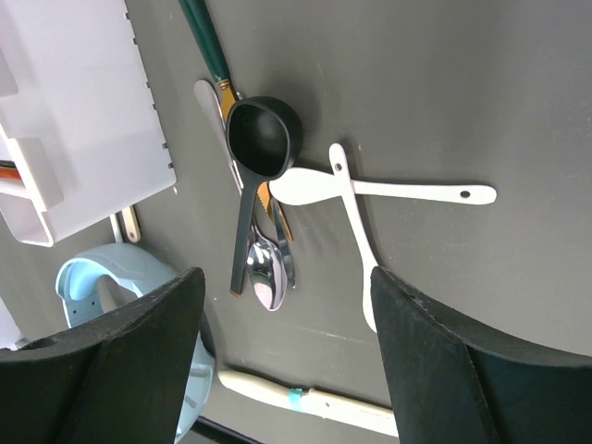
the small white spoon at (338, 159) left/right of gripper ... right
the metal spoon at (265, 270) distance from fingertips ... 0.120 metres
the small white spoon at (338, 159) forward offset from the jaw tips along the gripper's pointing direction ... 0.082 metres
